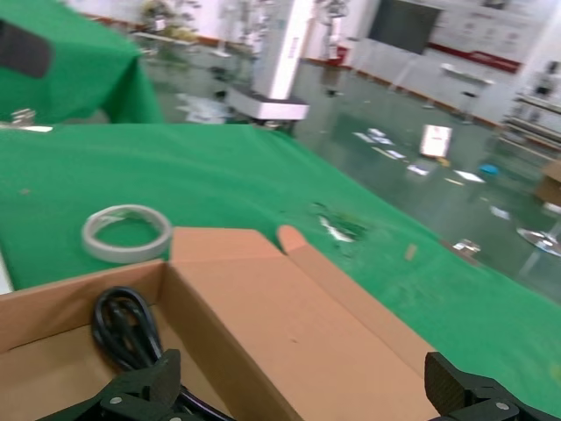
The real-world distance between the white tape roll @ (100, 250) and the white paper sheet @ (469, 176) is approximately 4005 millimetres.
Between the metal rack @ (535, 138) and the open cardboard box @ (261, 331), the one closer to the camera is the open cardboard box.
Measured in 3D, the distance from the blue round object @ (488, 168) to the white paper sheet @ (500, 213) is 1188 millimetres.
